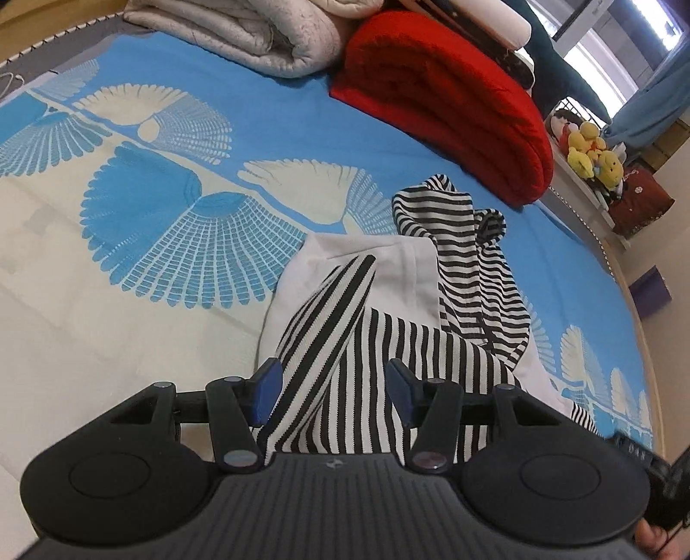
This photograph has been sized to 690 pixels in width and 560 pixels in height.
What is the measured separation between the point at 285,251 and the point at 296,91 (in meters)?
0.390

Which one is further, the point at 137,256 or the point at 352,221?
the point at 352,221

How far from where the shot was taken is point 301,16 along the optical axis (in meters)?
0.418

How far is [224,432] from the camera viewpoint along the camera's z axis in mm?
68

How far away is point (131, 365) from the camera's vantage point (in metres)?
0.196

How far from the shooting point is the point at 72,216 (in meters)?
0.221

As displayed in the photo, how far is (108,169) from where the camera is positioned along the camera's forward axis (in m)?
0.262

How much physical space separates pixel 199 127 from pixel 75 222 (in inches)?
8.20

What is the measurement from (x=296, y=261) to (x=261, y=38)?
49.5 centimetres

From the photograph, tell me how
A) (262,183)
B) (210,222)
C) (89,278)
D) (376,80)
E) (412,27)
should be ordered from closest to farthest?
1. (89,278)
2. (210,222)
3. (262,183)
4. (412,27)
5. (376,80)

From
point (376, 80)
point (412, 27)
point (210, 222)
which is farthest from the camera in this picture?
point (376, 80)

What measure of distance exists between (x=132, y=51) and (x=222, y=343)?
592 mm

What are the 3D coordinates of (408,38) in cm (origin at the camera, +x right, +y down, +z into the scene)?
(13.0, -44.8, 43.8)

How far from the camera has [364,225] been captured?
1.285 feet

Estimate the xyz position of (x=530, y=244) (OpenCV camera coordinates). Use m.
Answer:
(0.449, -0.099, 0.642)

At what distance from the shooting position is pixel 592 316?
65.0 cm

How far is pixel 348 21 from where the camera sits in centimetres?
49.1

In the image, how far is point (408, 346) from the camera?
28.7 cm

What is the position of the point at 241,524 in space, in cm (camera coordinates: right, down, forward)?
(-1.6, 4.0, 4.1)

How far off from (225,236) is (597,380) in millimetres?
761

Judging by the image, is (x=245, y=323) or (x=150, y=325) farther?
(x=245, y=323)

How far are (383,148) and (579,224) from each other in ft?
3.553

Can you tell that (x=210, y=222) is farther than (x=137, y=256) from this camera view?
Yes
